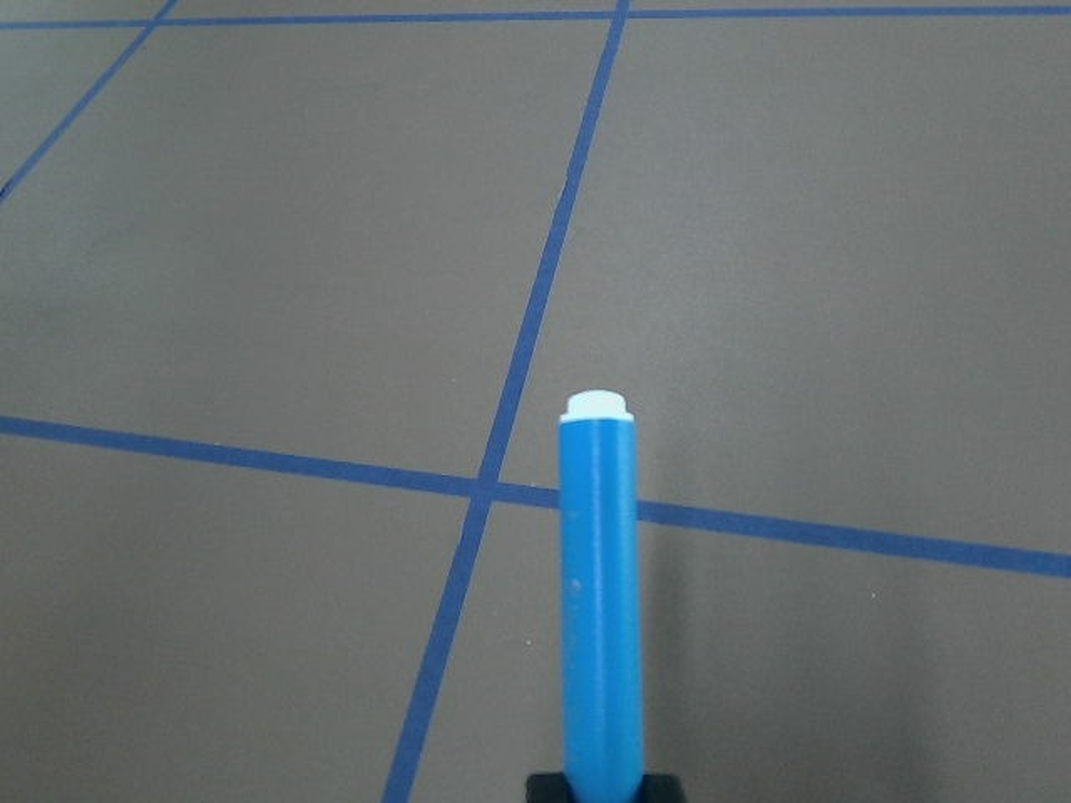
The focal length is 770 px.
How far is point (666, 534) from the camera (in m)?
0.34
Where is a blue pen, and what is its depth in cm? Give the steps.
Pixel: (596, 430)
Endpoints: (563, 597), (638, 595)
Size in pixels = √((638 - 563)² + (597 - 595)²) = 75 px
Physical size ≈ 1.4 cm
Depth = focal length × physical size / size in pixels = 770 × 1.4 / 75 = 14.4 cm
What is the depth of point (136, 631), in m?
0.34
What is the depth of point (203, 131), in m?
0.56
